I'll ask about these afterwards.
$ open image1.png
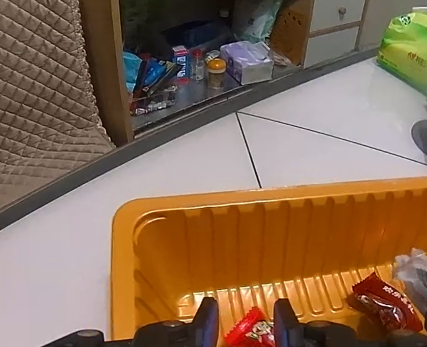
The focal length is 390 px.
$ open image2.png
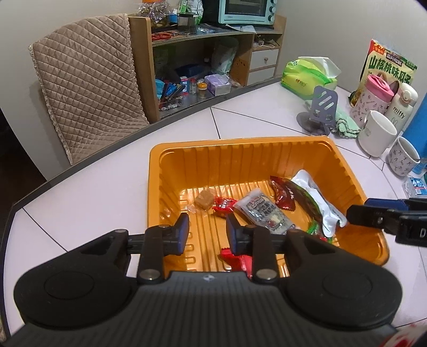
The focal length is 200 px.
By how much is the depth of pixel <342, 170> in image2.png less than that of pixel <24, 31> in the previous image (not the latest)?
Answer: 18.8 inches
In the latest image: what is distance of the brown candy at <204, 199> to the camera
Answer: approx. 10.3 inches
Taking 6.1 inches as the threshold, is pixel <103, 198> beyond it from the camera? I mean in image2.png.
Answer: yes
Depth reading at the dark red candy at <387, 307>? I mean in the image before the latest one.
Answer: approx. 8.9 inches
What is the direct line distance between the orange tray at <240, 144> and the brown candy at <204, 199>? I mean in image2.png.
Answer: approx. 3.4 inches
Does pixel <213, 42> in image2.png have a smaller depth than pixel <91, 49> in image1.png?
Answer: no
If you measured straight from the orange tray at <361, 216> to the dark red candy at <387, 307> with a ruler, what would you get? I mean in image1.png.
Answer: approx. 2.5 inches
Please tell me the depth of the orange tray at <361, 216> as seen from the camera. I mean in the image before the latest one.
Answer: approx. 9.4 inches
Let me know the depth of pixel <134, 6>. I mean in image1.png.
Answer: approx. 42.1 inches
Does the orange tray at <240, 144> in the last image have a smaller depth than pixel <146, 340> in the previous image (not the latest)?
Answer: no
